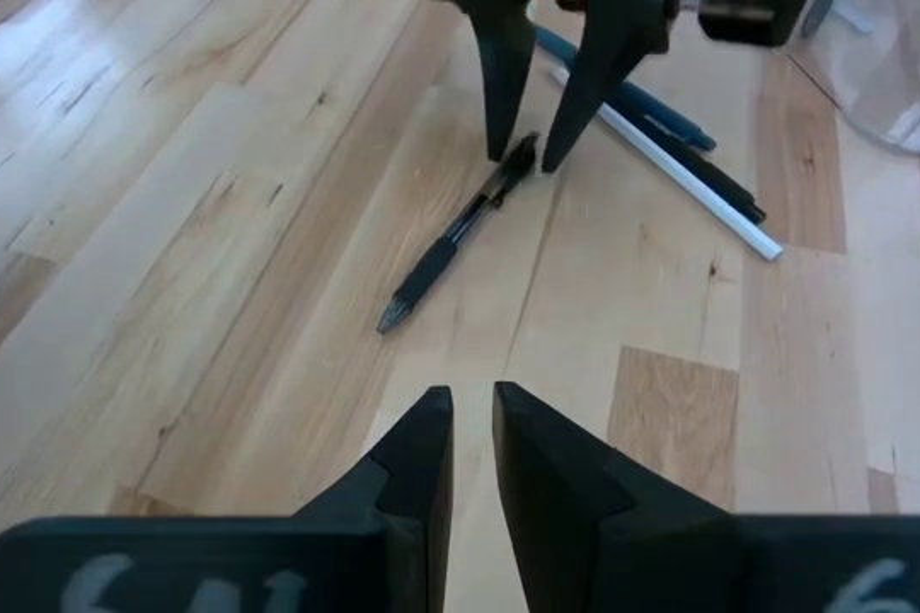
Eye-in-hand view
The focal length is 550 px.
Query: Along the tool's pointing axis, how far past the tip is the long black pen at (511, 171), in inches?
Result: It's 8 inches.
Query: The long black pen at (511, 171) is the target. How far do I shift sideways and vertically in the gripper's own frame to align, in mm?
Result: Shift 38 millimetres right and 27 millimetres up.
